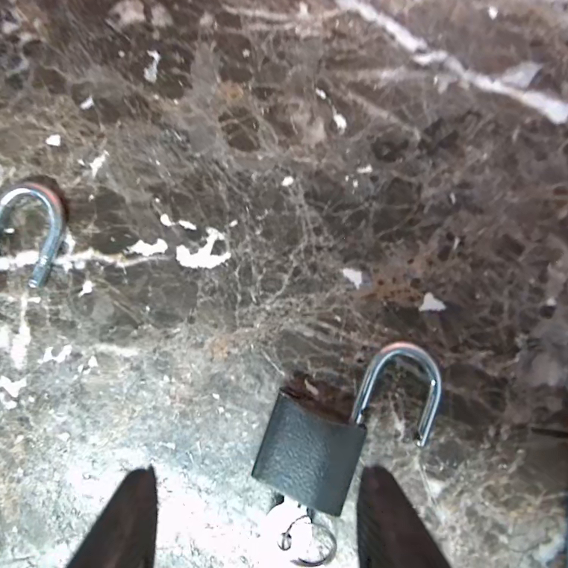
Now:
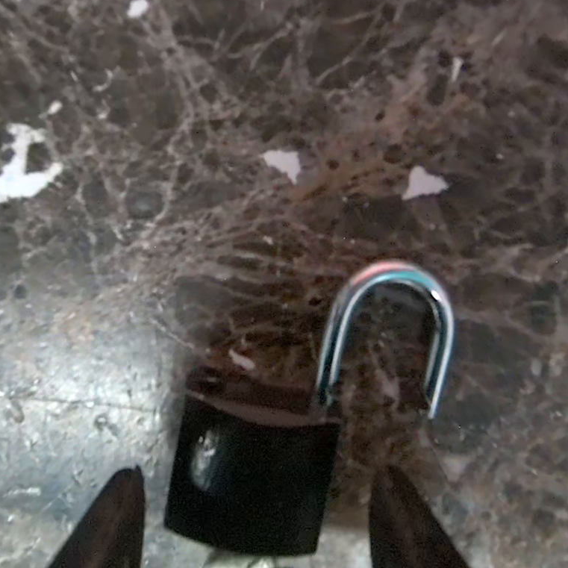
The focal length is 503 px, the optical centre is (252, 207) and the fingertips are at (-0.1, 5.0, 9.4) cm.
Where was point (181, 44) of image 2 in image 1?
[307, 203]
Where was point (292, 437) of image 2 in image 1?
[335, 432]
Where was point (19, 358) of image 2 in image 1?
[182, 359]
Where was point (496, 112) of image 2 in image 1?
[477, 271]
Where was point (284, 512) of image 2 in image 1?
[324, 480]
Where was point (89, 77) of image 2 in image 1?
[255, 211]
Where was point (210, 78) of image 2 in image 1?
[319, 224]
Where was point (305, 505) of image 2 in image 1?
[337, 479]
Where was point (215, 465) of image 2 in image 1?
[287, 437]
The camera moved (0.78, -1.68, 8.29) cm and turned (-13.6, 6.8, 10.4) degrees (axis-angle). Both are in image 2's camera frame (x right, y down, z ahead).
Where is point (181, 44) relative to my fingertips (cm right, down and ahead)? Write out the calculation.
In image 1: (307, 203)
Lens distortion: small
Without the rotation = (307, 203) rotated by (13.6, -6.8, -10.4) degrees = (235, 77)
Shift in x = 235 - 181 = 54 px
Pixels from centre = 235 - 252 = -17 px
Depth = (focal length * move right - pixels from centre * move ahead) / shift = (503 * 0.78 - (-17) * 8.29) / 54 = (392.34 - (-140.93)) / 54 = 533.27 / 54 = 9.9 cm
Right of the camera: about -1.4 cm
Down from the camera: about -3.0 cm
Offset = (right, down, depth) - fingertips = (-1.4, -3.0, 9.9) - (-0.1, 5.0, 9.4) = (-1.3, -8.0, 0.5) cm
Between the fingers? no
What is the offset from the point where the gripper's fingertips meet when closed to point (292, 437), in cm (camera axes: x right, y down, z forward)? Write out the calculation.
In image 1: (335, 432)
Lens distortion: small
Without the rotation = (335, 432) rotated by (13.6, -6.8, -10.4) degrees = (297, 287)
Shift in y = 287 - 437 = -150 px
Pixels from centre = 287 - 207 = 80 px
Depth = (focal length * move down - pixels from centre * move ahead) / shift = (503 * (-1.68) - 80 * 8.29) / (-150) = (-845.04 - 663.2) / (-150) = -1508.24 / (-150) = 10.1 cm
Right of the camera: about 0.8 cm
Down from the camera: about 4.3 cm
Offset = (right, down, depth) - fingertips = (0.8, 4.3, 10.1) - (-0.1, 5.0, 9.4) = (0.9, -0.7, 0.7) cm
Between the fingers? maybe
